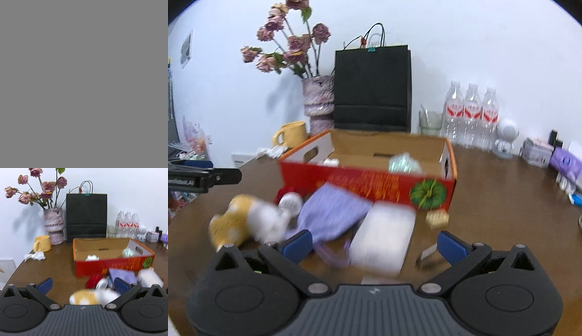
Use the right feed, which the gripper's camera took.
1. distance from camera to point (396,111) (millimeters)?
560 millimeters
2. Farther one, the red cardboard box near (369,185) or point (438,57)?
Point (438,57)
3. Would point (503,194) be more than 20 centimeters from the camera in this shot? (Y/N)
Y
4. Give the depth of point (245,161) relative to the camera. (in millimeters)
1075 millimeters
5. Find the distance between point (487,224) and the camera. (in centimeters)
28 centimeters
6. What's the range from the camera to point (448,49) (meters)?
0.50 meters
